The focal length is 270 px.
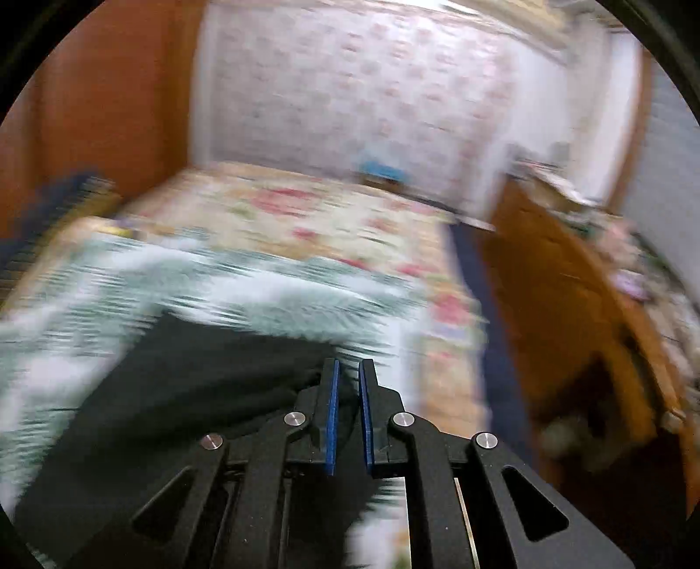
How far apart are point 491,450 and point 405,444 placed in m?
0.027

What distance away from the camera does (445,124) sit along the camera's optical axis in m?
1.514

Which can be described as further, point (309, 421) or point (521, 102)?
point (521, 102)

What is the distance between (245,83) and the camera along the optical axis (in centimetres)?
146.2

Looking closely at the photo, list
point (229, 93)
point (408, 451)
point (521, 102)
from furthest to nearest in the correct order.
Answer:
point (229, 93) > point (521, 102) > point (408, 451)

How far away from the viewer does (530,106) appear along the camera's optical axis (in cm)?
122.7

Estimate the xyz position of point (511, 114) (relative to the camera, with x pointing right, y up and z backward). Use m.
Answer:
(1.147, 1.293, -1.323)

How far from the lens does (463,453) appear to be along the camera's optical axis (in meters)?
0.068

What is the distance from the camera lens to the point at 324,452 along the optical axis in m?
0.069

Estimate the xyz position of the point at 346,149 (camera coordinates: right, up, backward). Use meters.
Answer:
(-0.010, 1.088, -1.771)

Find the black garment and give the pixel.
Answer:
(183, 385)

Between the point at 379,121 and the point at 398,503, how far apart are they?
6.590 feet

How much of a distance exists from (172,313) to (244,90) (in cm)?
211.7

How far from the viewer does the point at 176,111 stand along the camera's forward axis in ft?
2.478

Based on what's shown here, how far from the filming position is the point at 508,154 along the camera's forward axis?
1519mm

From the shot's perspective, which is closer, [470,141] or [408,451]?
[408,451]

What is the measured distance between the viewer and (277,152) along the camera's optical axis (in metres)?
1.847

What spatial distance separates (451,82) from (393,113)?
48.9 cm
